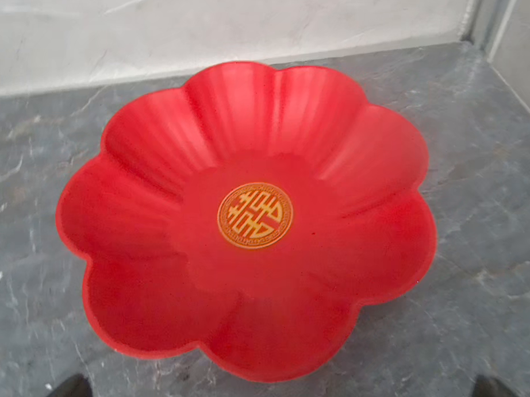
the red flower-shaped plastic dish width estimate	9.1 inches.
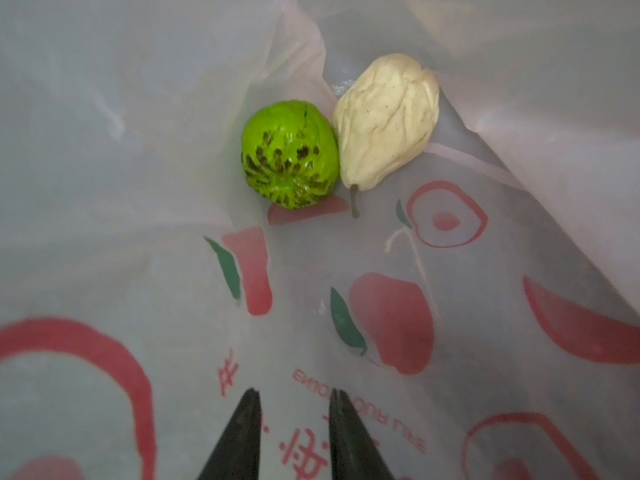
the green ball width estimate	2.7 inches.
